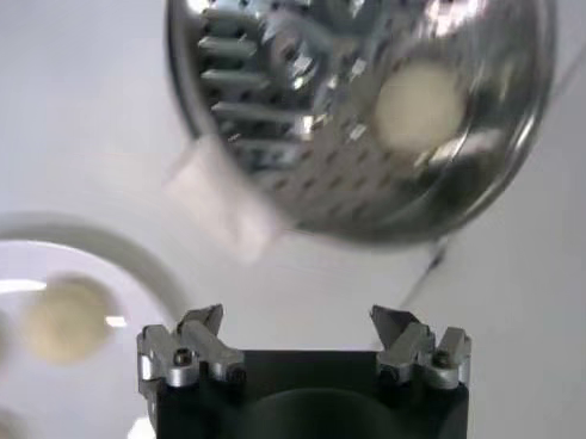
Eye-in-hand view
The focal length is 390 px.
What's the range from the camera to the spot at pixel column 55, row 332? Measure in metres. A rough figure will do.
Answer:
~0.38m
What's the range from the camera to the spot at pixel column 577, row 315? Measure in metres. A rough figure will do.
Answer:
~0.51m
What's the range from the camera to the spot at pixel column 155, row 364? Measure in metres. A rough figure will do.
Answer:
~0.15m
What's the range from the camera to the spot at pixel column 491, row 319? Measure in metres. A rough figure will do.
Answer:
~0.49m
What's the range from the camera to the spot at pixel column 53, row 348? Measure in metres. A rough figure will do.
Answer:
~0.38m
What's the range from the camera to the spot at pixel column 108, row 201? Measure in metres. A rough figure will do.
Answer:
~0.40m
